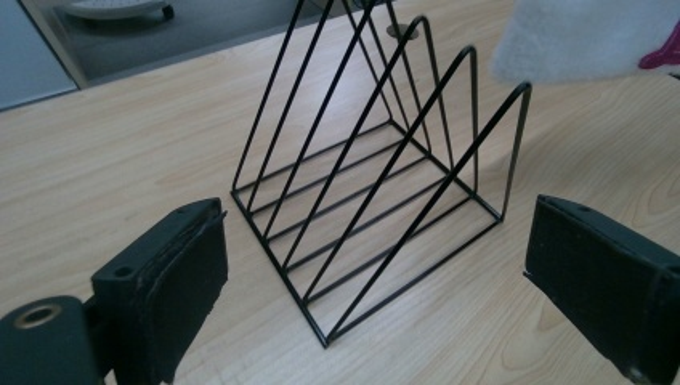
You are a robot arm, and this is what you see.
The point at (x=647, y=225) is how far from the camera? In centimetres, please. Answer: 32.1 centimetres
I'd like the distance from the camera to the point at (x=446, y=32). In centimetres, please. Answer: 52.0 centimetres
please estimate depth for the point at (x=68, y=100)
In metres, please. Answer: 0.386 metres
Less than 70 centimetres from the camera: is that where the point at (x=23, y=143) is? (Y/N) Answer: Y
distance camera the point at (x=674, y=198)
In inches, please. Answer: 13.5 inches
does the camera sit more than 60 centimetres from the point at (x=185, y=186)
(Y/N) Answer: N
